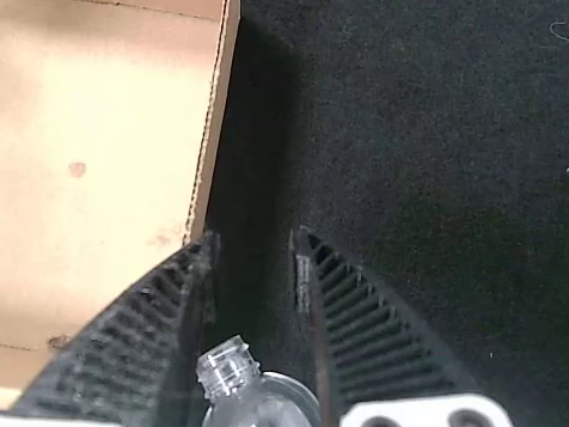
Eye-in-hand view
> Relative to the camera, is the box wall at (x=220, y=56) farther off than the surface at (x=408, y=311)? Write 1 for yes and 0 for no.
1
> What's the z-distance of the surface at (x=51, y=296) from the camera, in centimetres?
19.3 centimetres
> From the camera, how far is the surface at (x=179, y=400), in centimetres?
10.1 centimetres
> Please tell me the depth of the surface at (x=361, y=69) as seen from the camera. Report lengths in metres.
0.210 metres
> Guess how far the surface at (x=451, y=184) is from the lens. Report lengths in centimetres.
20.5 centimetres
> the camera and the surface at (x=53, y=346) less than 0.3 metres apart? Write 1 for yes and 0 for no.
1
